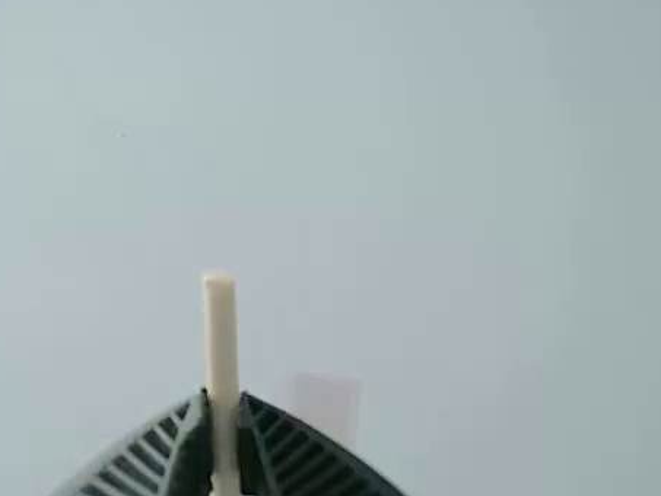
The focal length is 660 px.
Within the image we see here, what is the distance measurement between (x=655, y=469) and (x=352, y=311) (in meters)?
0.205

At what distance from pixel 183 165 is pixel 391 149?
0.125 m

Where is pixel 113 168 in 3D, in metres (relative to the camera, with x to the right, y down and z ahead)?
(-0.129, -0.047, 0.387)

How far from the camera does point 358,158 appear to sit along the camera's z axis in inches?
15.79

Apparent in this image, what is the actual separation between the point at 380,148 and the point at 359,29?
0.237 ft

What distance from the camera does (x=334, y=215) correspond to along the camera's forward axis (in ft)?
1.300

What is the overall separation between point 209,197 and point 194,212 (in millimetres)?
12

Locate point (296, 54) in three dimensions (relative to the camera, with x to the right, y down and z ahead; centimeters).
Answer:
(-2.1, -11.6, 40.4)

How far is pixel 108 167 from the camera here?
1.270 ft

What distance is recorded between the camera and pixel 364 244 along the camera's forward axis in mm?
396

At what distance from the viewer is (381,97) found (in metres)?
0.406

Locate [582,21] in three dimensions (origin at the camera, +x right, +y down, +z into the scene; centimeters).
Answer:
(15.1, -13.6, 41.9)

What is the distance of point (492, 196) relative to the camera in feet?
1.332

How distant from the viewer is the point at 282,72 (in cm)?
40.2

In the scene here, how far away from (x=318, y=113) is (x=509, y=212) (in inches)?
5.08

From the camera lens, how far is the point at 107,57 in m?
0.393

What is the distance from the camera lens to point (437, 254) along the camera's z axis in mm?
400

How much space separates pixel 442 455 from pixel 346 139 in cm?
19.7
